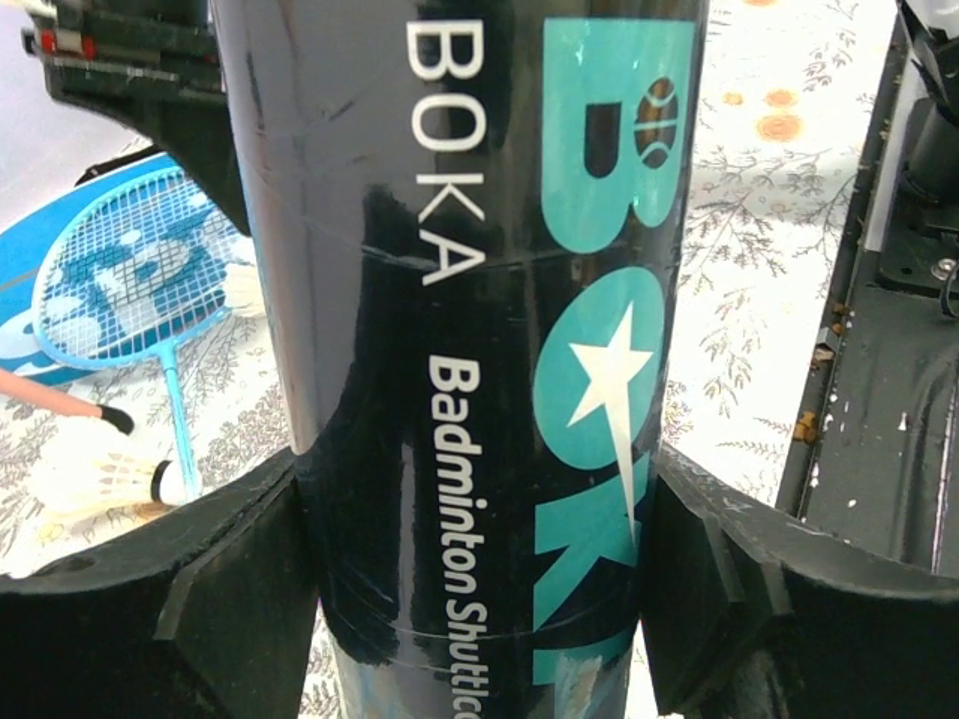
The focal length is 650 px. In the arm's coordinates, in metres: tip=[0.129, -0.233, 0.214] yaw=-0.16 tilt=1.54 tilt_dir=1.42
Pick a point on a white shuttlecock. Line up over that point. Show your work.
White shuttlecock: at (92, 478)
Spot straight below the gripper: (568, 663)
Gap right in the picture ≈ -0.268 m
Gap up in the picture ≈ 0.100 m
Picture right, in the arm's axes = (cos(yaw), sin(yaw)) = (cos(-0.16), sin(-0.16)) = (0.987, -0.159)
Picture up, in the arm's axes = (-sin(yaw), cos(yaw)) = (0.159, 0.987)
Move = gap right × picture right + gap up × picture up = -0.268 × (0.987, -0.159) + 0.100 × (0.159, 0.987) = (-0.249, 0.141) m
New position = tip + move = (0.129, -0.233) + (-0.249, 0.141) = (-0.120, -0.092) m
Distance to move = √((-0.249)² + 0.141²) = 0.286 m
Lined up to begin with (within 0.02 m)? 0.286 ≥ 0.02, so no
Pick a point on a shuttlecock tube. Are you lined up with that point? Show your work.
Shuttlecock tube: at (462, 128)
Spot straight below the gripper: (568, 663)
Gap right in the picture ≈ 0.014 m (as if seen from straight overhead; perspective puts the point's pixel left of the landing spot)
Gap up in the picture ≈ -0.018 m (as if seen from straight overhead; perspective puts the point's pixel above the landing spot)
Picture right, in the arm's axes = (cos(yaw), sin(yaw)) = (cos(-0.16), sin(-0.16)) = (0.987, -0.159)
Picture up, in the arm's axes = (-sin(yaw), cos(yaw)) = (0.159, 0.987)
Move = gap right × picture right + gap up × picture up = 0.014 × (0.987, -0.159) + (-0.018) × (0.159, 0.987) = (0.011, -0.020) m
New position = tip + move = (0.129, -0.233) + (0.011, -0.020) = (0.140, -0.253) m
Distance to move = √(0.011² + (-0.020)²) = 0.023 m
Lined up (within 0.02 m)? 0.023 ≥ 0.02, so no
